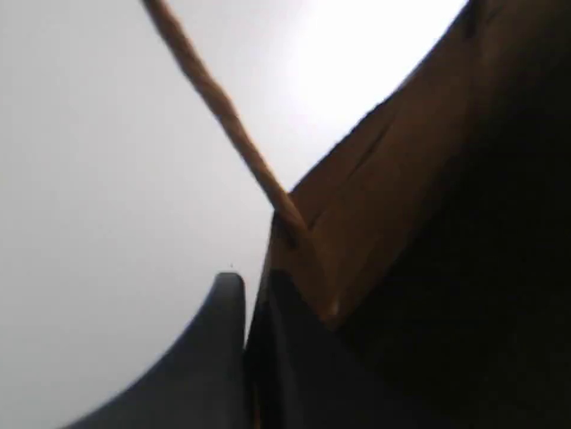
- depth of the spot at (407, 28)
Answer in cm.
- approximately 56.3 cm
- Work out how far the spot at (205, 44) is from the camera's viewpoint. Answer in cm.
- approximately 49.1 cm
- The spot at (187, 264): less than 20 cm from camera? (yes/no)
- no
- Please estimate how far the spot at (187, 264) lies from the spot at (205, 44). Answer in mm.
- approximately 211 mm
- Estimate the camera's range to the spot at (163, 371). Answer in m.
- approximately 0.076 m
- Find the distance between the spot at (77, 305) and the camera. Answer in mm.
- approximately 388 mm
